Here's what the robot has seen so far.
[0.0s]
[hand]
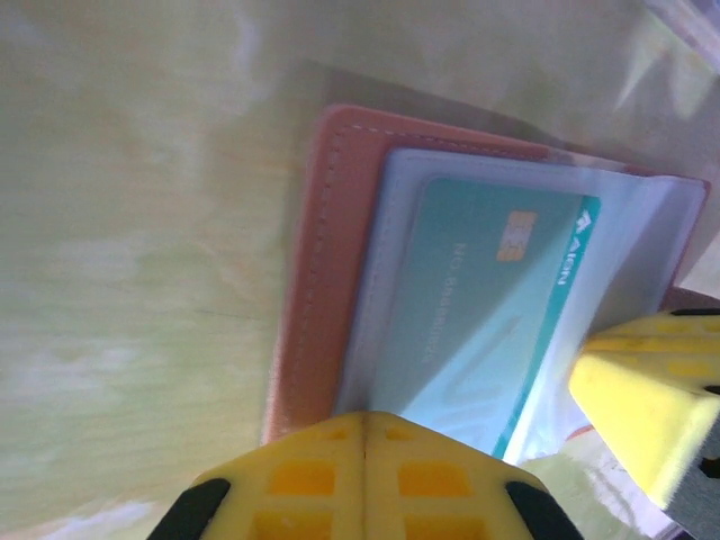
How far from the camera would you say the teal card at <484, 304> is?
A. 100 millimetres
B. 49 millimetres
A
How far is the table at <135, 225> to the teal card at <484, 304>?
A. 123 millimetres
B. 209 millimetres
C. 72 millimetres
C
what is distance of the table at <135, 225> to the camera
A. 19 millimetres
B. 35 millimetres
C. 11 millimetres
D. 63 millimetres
D
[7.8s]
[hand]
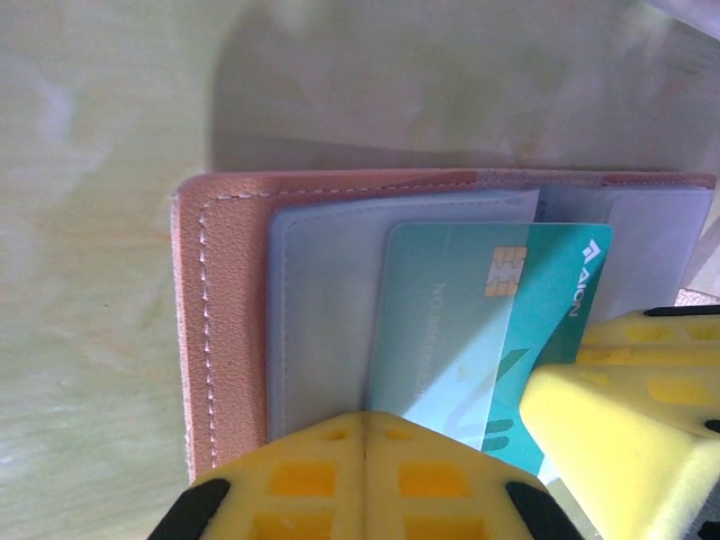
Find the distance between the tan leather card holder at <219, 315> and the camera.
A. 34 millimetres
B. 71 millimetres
B
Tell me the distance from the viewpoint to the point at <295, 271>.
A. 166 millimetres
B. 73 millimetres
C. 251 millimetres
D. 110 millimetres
B
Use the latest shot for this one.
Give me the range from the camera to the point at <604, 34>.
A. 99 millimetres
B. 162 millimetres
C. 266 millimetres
A
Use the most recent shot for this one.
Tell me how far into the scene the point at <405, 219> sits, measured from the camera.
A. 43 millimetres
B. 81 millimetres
B
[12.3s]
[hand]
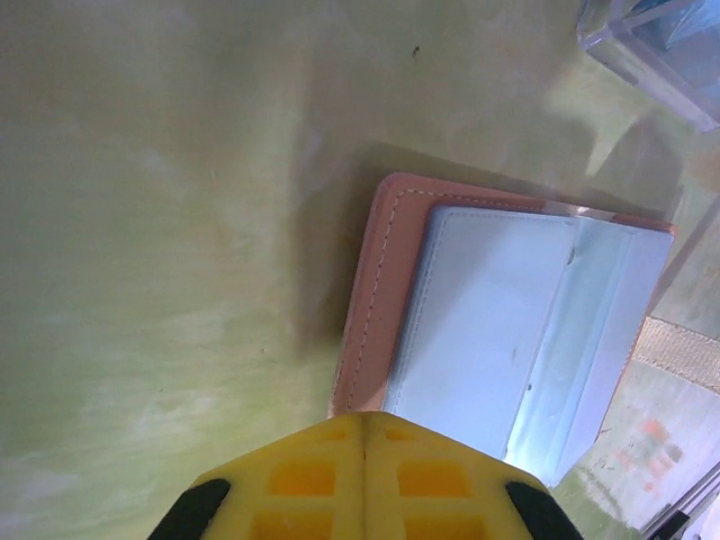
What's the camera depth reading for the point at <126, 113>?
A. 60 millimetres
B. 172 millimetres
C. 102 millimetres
A
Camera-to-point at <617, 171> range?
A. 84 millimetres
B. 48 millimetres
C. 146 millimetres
C
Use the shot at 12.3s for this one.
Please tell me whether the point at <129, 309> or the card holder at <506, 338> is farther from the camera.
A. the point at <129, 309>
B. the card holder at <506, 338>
B
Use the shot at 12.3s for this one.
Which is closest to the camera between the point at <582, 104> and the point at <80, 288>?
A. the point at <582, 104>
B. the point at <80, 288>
B
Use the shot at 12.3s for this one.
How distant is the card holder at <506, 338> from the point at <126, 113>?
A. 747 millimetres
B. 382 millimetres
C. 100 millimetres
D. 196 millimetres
C
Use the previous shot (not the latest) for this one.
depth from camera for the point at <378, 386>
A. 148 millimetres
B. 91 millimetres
B
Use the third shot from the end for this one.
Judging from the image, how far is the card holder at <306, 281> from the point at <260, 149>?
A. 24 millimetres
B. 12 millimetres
A
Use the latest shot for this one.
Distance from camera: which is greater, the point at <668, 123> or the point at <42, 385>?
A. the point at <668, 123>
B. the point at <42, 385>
A
